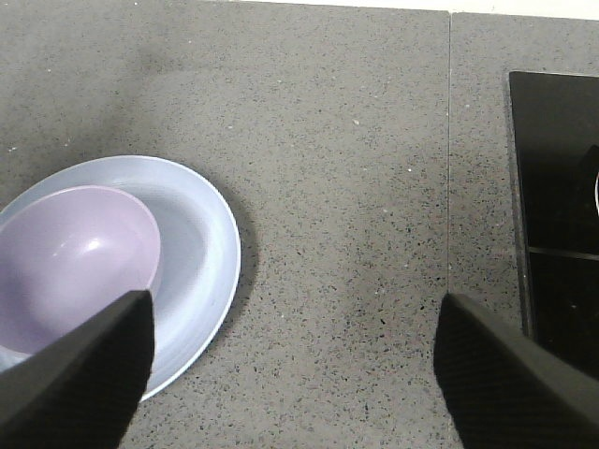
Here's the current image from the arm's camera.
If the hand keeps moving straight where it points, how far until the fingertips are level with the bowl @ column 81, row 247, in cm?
26.3 cm or so.
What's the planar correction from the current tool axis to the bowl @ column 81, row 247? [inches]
Move the gripper 7.3 in to the left and 4.0 in down.
